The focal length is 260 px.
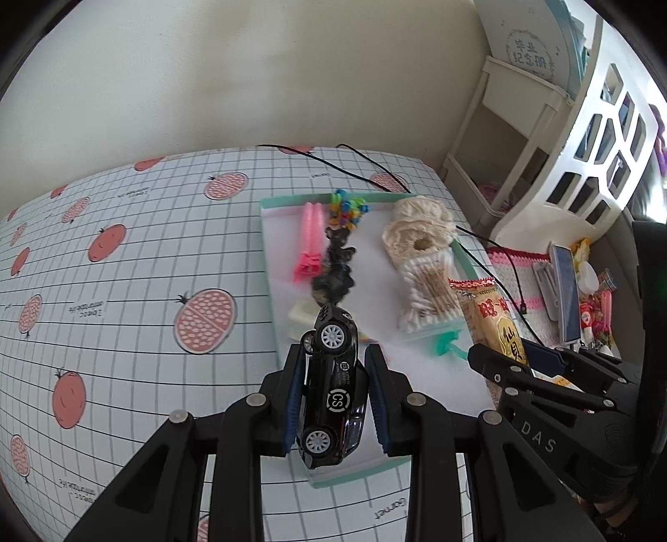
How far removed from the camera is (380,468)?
15.6 centimetres

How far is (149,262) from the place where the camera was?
9.81 inches

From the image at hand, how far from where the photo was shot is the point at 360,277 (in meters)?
0.278

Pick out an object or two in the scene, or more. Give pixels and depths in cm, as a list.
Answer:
- table [125,334]: 20.0 cm
- wall [250,75]: 33.7 cm

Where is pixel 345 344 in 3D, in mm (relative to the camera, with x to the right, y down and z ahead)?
(5, 23, 102)

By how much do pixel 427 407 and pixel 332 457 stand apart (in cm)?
4.5

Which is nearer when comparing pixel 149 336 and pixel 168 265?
pixel 149 336

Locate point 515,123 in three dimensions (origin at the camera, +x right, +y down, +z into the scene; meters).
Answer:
(0.326, -0.293, 0.299)

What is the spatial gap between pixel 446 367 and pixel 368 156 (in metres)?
0.388

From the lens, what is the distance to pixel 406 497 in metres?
0.162

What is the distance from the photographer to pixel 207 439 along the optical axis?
2.43 inches

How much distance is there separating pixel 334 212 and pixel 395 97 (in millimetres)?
346

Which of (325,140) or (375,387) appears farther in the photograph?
(325,140)

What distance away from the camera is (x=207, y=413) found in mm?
181

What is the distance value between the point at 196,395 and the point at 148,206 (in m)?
0.289

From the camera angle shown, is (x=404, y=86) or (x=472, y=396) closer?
(x=472, y=396)

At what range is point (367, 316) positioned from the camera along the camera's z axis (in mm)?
253

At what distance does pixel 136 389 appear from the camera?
0.573ft
